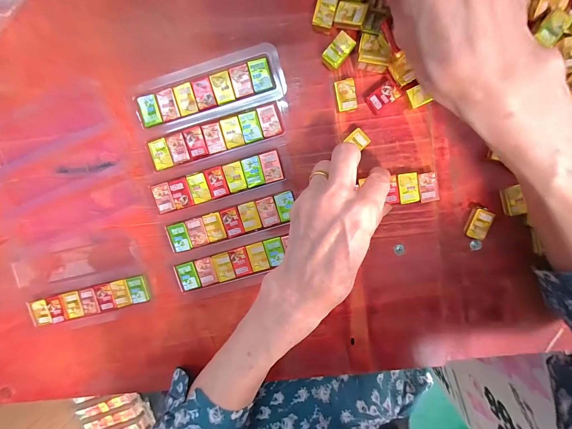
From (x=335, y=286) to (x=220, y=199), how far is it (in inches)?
4.93

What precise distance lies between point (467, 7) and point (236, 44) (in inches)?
6.64

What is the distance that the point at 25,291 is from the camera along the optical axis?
0.848 ft

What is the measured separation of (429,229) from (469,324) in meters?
0.10

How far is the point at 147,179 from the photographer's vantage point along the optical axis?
0.776 feet

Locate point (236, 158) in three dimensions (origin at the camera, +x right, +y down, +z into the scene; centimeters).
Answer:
(-4.4, -5.0, 23.1)

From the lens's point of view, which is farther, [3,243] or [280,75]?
[3,243]

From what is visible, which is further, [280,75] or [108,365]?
[108,365]

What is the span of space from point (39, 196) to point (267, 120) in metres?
0.23

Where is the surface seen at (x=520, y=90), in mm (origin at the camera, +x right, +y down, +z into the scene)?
(127, -68, 140)

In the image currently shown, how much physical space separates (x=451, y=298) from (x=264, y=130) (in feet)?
0.76

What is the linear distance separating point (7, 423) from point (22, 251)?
0.49 metres

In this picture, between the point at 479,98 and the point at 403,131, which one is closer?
the point at 479,98

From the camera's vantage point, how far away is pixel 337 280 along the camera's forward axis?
0.18m

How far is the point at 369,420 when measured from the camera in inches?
10.23

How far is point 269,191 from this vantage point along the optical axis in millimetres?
232

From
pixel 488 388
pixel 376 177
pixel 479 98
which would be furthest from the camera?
pixel 488 388

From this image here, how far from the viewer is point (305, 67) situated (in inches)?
8.88

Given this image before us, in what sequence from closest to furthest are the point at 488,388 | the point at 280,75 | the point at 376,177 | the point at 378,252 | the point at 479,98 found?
the point at 479,98 → the point at 376,177 → the point at 280,75 → the point at 378,252 → the point at 488,388

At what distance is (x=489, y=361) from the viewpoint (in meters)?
0.47

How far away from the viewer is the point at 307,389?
0.858 feet

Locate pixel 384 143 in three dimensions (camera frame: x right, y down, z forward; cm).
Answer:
(8.8, -6.3, 22.9)

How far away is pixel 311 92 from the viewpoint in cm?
22.5
